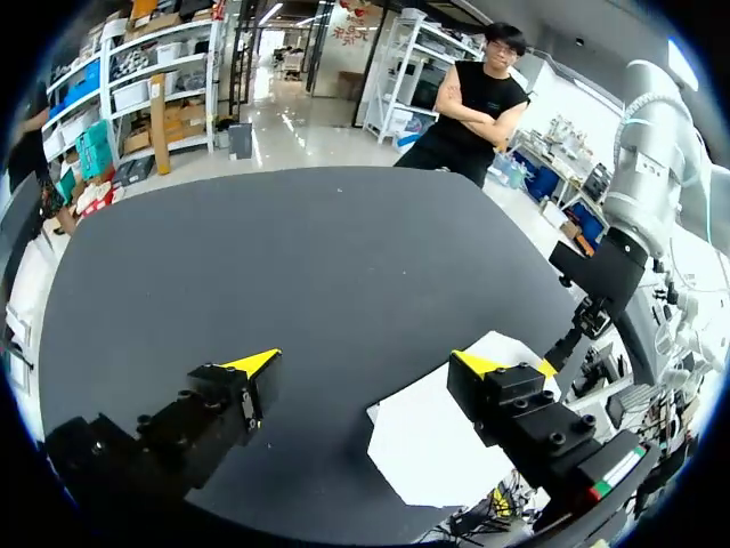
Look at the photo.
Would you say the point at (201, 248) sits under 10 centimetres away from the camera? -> no
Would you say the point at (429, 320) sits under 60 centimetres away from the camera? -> yes
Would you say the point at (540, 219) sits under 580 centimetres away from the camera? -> yes
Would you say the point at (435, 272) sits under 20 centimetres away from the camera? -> no
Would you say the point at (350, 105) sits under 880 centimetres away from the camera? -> yes
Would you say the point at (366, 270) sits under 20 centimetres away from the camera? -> no
